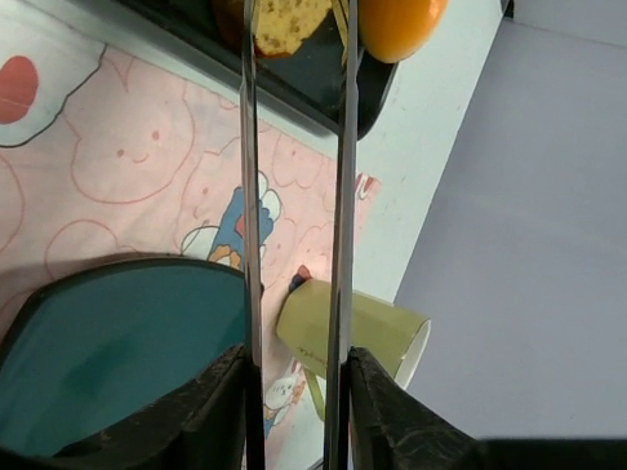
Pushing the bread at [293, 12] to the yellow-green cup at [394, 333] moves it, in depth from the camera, farther
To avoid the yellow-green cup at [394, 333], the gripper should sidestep left.
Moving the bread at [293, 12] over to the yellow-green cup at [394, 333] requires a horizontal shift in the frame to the right.
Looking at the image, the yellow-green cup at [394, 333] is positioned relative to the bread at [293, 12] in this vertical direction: down.
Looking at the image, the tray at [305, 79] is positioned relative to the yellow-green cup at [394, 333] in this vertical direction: up.
